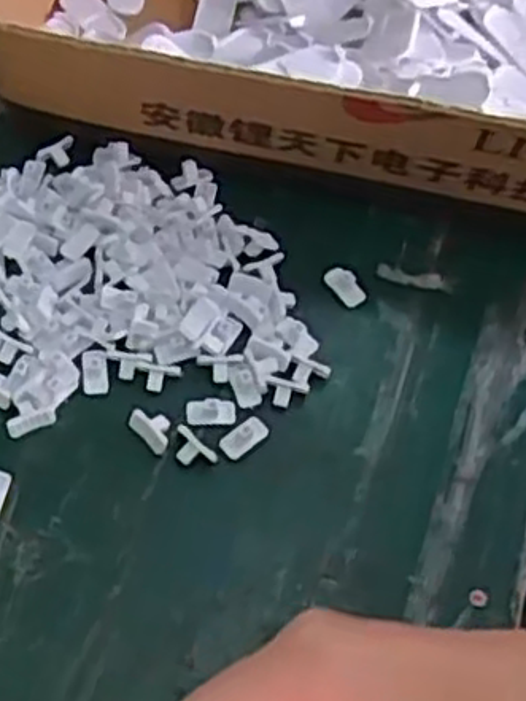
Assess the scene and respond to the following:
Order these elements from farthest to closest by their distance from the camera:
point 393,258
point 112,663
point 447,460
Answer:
1. point 393,258
2. point 447,460
3. point 112,663

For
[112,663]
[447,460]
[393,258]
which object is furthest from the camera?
[393,258]

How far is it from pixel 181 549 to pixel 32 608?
0.203ft

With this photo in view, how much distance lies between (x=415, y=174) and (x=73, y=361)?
17.6 cm

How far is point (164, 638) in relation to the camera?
38.5 cm

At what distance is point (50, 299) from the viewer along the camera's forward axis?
1.442ft

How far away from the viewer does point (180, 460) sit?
414 mm

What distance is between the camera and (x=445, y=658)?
10.58 inches

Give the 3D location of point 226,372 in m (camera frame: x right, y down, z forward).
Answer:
(-0.016, 0.009, 0.434)

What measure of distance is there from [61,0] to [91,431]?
0.252 meters

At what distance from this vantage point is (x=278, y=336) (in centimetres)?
44.3

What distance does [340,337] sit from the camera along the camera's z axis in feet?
1.489

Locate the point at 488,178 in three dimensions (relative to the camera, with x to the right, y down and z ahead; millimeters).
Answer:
(100, -77, 450)

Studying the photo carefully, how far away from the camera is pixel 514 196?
1.510 ft

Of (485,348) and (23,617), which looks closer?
(23,617)

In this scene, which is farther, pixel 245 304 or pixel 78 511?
pixel 245 304

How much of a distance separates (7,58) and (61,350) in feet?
0.446

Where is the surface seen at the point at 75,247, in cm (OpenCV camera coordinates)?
(-8.7, -4.8, 45.3)

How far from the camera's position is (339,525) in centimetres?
41.5

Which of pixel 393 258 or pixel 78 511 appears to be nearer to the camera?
pixel 78 511

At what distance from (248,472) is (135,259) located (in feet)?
0.354

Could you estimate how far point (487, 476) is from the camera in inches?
16.92
